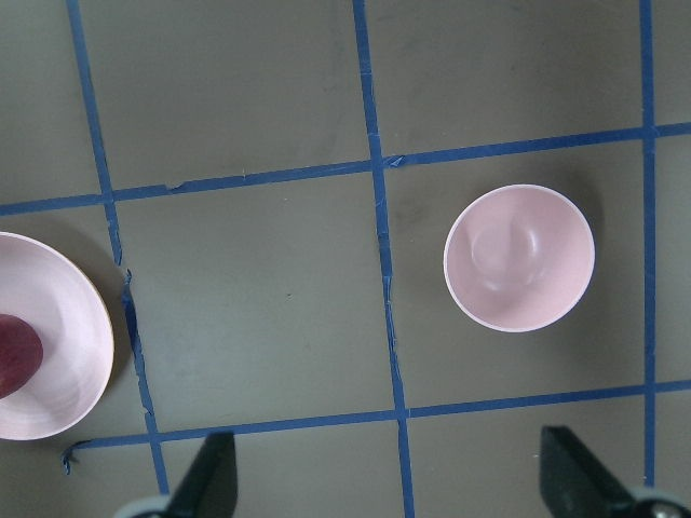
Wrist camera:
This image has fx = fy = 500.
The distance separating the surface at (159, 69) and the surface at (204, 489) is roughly 15.8 inches.
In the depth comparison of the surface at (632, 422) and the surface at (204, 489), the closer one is the surface at (204, 489).
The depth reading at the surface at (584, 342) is 18.3 inches.
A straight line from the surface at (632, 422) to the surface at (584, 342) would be 3.7 inches long.
